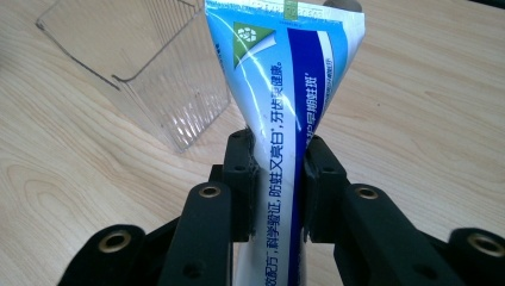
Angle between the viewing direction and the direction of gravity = 29 degrees
